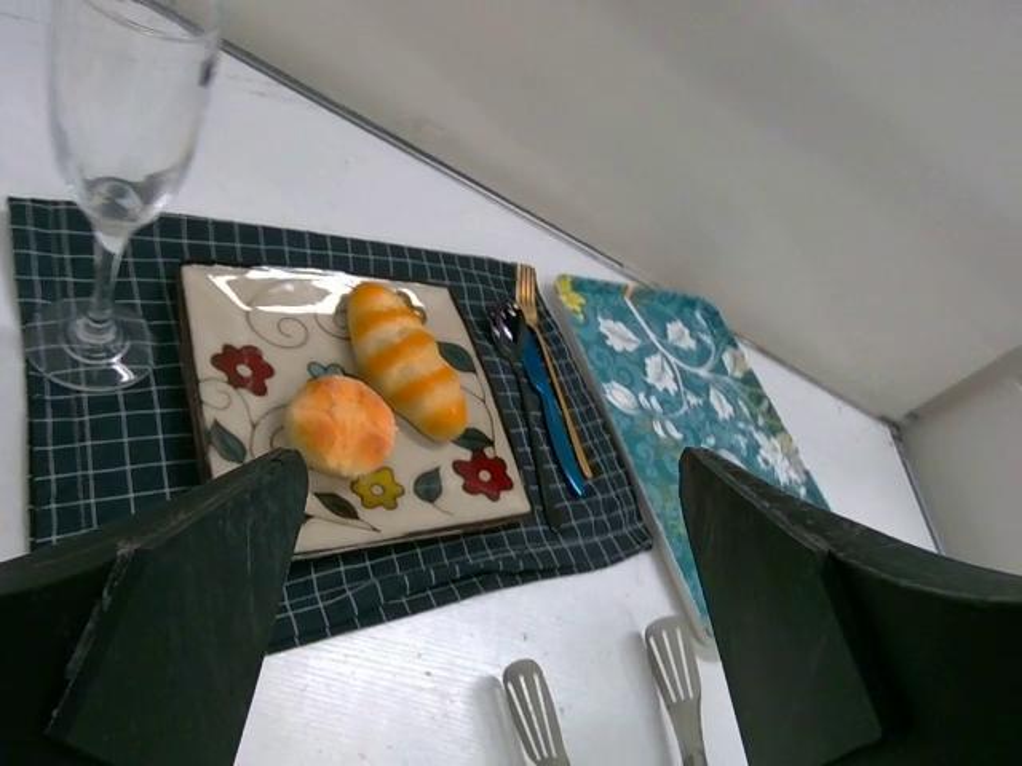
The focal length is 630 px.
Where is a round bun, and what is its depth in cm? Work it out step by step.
Pixel: (339, 422)
Opposite edges: (302, 388), (380, 466)
Size in the image = sqrt((380 - 302)**2 + (466 - 388)**2) = 110 px
True size ~ 6.5 cm
Distance from the camera = focal length * true size / size in the image = 630 * 6.5 / 110 = 37.2 cm
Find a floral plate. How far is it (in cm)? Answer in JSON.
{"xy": [264, 327], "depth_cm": 41.4}
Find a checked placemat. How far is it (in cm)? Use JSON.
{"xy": [112, 454], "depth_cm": 33.2}
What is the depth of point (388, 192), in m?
0.580
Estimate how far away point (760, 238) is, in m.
0.720
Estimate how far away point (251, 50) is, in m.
0.602
